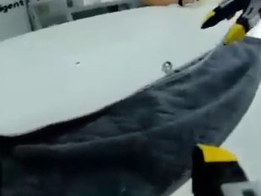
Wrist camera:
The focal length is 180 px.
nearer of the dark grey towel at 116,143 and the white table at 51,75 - the dark grey towel
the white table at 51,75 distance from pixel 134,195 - 0.320 metres
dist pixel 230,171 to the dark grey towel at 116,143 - 0.126 metres
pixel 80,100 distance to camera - 0.290 metres
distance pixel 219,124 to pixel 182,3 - 1.226 metres
